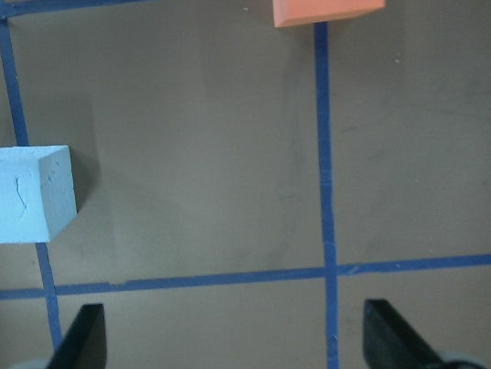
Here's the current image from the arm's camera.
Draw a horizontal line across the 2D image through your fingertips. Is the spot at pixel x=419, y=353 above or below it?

below

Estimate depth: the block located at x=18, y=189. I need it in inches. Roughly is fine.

12 in

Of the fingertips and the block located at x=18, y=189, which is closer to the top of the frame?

the block located at x=18, y=189

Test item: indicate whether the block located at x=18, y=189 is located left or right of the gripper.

left

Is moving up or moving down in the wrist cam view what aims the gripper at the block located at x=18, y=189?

up

